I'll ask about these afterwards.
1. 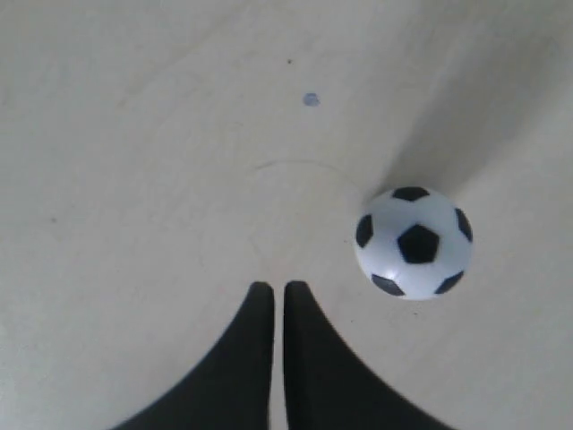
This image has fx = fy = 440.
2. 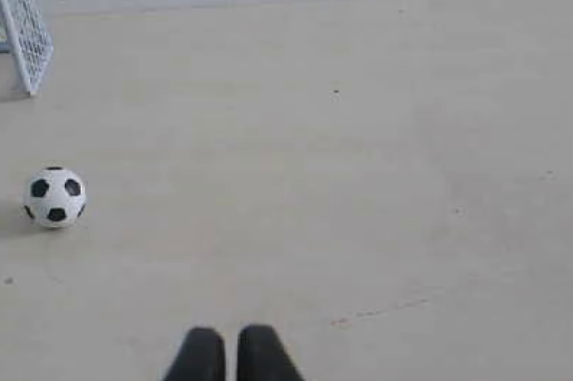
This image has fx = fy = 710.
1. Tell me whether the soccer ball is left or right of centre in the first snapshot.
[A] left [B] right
B
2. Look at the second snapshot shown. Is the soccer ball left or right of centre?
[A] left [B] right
A
